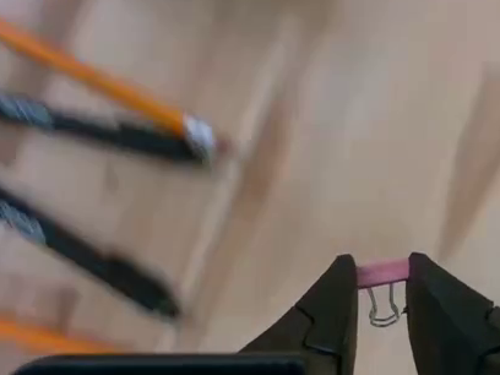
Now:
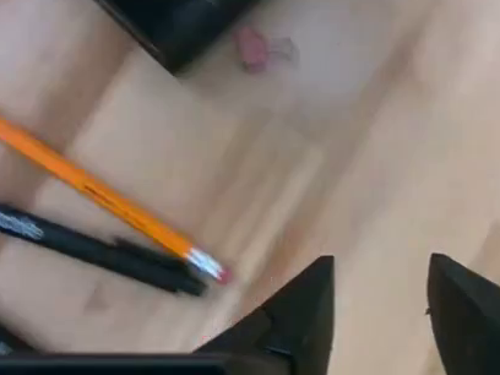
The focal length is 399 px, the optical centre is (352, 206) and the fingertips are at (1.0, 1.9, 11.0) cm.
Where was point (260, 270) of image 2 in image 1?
[254, 145]
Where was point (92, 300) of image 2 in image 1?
[106, 182]
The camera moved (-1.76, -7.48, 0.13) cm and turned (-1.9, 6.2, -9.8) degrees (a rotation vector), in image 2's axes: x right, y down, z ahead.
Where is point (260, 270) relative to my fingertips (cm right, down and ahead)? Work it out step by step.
In image 1: (254, 145)
Lens distortion: small
With the camera's turn undone = (254, 145) rotated by (1.9, -6.2, 9.8) degrees = (220, 109)
Shift in y = 109 - 270 = -161 px
Pixels from centre = 109 - 206 = -97 px
Depth = (focal length * move down - pixels from centre * move ahead) / shift = (399 * (-7.48) - (-97) * 0.13) / (-161) = (-2984.52 - (-12.61)) / (-161) = -2971.91 / (-161) = 18.5 cm
Right of the camera = (x - centre x) * depth / focal length = (260 - 352) * 18.5 / 399 = -4.3 cm
Down from the camera = (y - centre y) * depth / focal length = (270 - 206) * 18.5 / 399 = 3.0 cm
From the fingertips = (right, down, depth) - fingertips = (-4.3, 3.0, 18.5) - (1.0, 1.9, 11.0) = (-5.3, 1.1, 7.5) cm
Between the fingers? no
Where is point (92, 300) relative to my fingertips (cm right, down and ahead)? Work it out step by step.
In image 1: (106, 182)
Lens distortion: small
With the camera's turn undone = (106, 182) rotated by (1.9, -6.2, 9.8) degrees = (51, 117)
Shift in y = 117 - 300 = -183 px
Pixels from centre = 117 - 206 = -89 px
Depth = (focal length * move down - pixels from centre * move ahead) / shift = (399 * (-7.48) - (-89) * 0.13) / (-183) = (-2984.52 - (-11.57)) / (-183) = -2972.95 / (-183) = 16.2 cm
Right of the camera ≈ -10.7 cm
Down from the camera ≈ 3.9 cm
From the fingertips = (right, down, depth) - fingertips = (-10.7, 3.9, 16.2) - (1.0, 1.9, 11.0) = (-11.7, 2.0, 5.2) cm
Between the fingers? no
